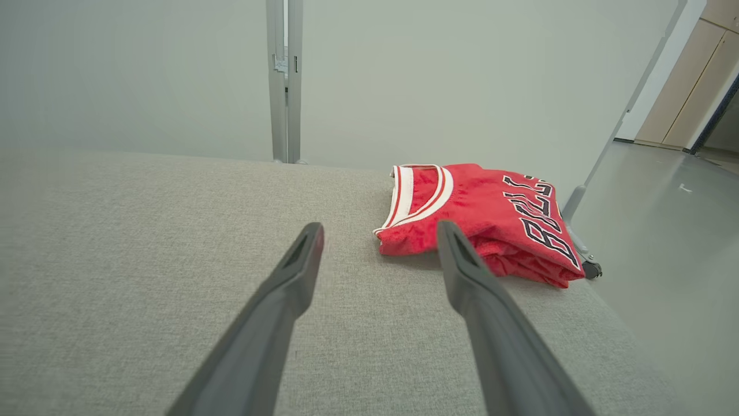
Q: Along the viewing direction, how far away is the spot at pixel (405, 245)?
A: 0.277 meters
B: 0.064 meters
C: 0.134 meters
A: A
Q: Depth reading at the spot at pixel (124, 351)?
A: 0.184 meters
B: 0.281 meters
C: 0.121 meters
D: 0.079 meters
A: A
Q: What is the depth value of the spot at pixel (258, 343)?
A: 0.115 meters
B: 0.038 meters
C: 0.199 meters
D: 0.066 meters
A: D
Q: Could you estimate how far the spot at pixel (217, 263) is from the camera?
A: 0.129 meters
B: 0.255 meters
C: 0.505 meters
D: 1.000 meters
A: B
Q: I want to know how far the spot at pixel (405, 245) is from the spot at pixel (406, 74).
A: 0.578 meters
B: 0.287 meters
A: A
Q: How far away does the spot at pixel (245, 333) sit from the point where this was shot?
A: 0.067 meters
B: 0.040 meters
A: A
